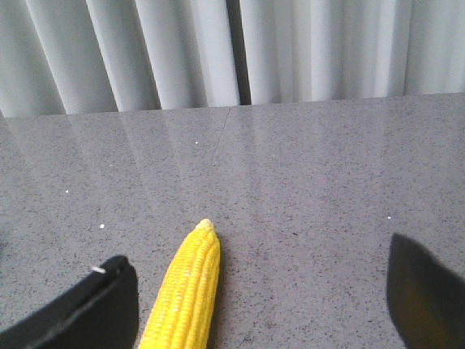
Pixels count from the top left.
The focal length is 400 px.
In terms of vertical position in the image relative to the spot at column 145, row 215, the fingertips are further down.
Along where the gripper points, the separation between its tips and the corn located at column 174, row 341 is 12.8 centimetres.
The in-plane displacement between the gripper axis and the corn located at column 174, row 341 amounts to 6.3 centimetres to the left and 14.3 centimetres down.
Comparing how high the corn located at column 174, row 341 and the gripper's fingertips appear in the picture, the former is lower.
